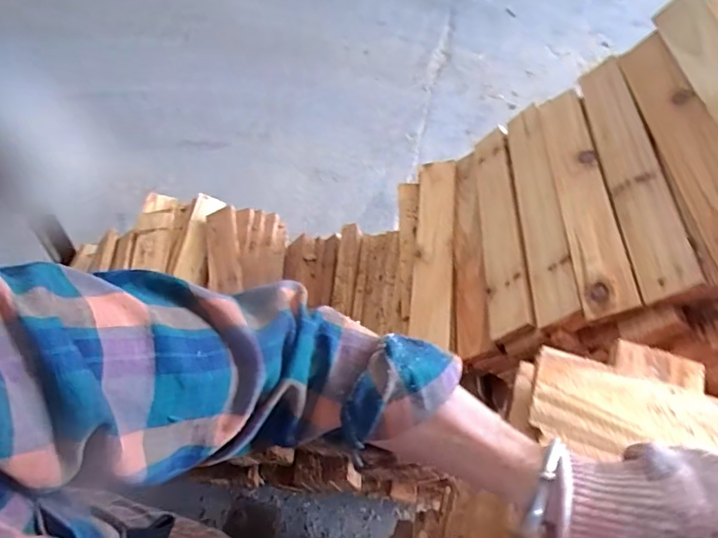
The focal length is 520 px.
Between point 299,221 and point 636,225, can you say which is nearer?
point 636,225

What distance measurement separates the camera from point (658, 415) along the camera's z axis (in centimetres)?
40.7

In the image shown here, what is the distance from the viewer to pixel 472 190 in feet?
3.456

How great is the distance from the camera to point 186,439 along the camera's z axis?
274 millimetres

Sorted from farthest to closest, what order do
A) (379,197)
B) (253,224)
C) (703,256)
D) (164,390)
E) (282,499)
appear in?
(379,197) → (282,499) → (253,224) → (703,256) → (164,390)

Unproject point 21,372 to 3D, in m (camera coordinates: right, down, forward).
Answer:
(-0.130, 0.040, 0.201)

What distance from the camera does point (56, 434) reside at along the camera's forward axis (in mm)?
206

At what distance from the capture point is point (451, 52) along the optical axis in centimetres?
271.7

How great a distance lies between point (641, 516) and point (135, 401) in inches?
10.28

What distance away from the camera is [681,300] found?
64.8 cm

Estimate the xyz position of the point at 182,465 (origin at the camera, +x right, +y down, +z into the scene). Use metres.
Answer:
(-0.094, 0.105, 0.278)

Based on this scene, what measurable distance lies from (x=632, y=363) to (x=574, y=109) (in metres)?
0.588

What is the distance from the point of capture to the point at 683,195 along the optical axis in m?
0.688

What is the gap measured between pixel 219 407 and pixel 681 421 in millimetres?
350

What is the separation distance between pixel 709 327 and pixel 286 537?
1292mm

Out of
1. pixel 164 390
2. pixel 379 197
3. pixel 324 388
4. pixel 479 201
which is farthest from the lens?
pixel 379 197

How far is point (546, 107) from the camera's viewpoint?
96.2cm

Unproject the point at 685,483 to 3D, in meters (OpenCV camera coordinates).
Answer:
(0.173, 0.113, 0.276)

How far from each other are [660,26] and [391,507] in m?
1.396

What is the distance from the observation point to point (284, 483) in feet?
3.520

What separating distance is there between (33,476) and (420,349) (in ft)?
0.703

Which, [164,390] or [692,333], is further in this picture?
[692,333]

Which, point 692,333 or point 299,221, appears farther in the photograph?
point 299,221
